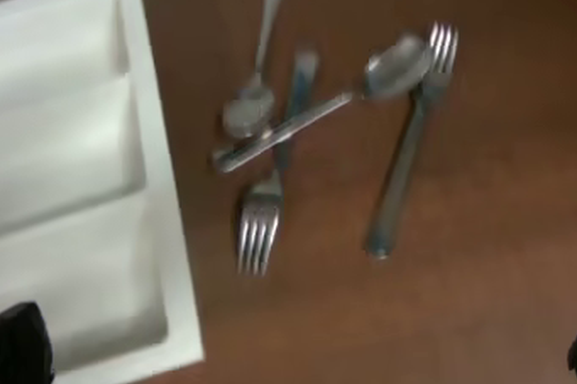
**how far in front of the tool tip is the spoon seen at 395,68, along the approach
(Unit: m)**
0.349 meters

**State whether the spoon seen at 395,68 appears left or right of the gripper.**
right

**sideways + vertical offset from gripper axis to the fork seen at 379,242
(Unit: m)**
0.046 meters right, then 0.153 meters down

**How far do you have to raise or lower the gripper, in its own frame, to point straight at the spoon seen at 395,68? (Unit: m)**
0.065 meters down

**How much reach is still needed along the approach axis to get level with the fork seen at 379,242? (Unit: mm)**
238 millimeters

